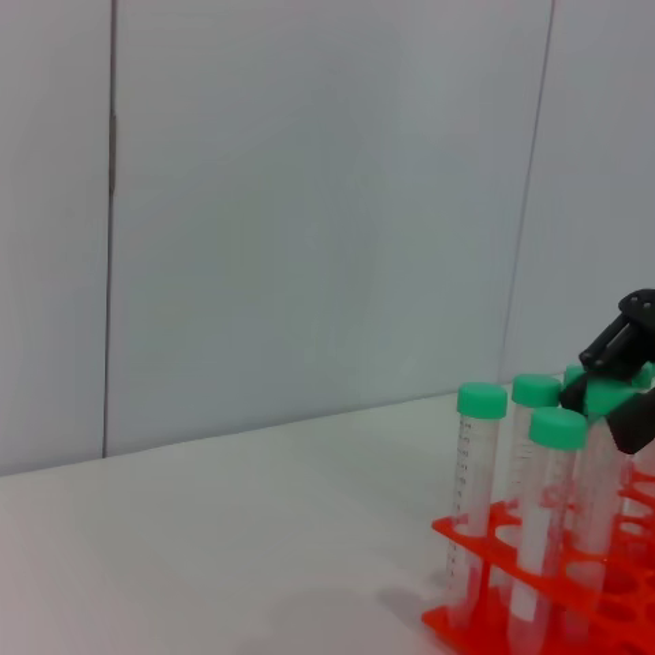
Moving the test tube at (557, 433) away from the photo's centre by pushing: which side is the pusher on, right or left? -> left
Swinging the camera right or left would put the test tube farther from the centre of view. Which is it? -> left
